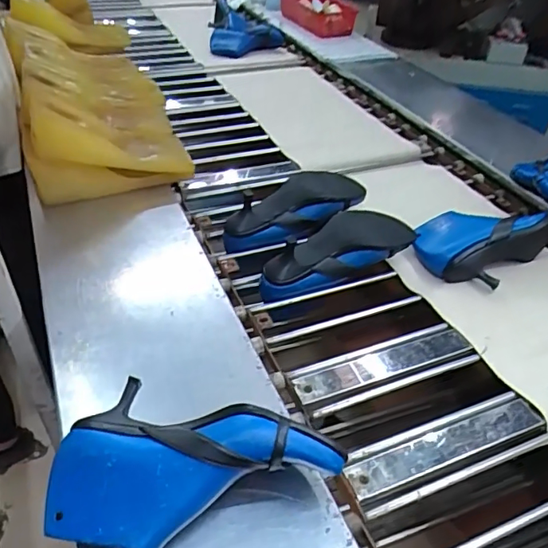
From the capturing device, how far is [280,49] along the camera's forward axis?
1.860 meters

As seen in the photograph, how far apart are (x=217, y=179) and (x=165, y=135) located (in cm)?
13.6

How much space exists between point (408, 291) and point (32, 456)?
3.593 feet

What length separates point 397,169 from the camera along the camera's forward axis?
119.9 centimetres

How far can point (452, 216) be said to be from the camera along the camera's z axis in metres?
0.911

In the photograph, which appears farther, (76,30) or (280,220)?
(76,30)

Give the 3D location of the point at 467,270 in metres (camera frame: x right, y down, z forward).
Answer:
(0.313, -0.006, 0.830)

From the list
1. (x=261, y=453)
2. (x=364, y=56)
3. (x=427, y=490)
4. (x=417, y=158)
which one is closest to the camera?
(x=261, y=453)

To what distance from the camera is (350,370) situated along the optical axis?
0.684 m

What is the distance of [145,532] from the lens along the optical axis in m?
0.442

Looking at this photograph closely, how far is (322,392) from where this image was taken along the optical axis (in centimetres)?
65.7

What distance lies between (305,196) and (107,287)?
36.7cm

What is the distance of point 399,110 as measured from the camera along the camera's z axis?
4.689ft

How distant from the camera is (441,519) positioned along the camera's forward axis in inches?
31.32

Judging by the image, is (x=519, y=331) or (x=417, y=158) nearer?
(x=519, y=331)

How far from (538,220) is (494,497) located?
0.458 meters

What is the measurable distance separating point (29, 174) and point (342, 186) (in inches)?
21.40

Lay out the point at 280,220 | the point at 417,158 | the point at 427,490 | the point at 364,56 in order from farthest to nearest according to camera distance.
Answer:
the point at 364,56 → the point at 417,158 → the point at 280,220 → the point at 427,490

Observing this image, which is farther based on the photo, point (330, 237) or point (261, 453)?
point (330, 237)

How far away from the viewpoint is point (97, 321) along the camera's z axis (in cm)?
69.1

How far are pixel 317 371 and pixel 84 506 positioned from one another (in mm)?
330

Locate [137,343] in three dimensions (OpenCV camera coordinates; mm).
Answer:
(-175, 89, 657)

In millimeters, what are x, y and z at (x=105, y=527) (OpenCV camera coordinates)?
(-147, 221, 445)
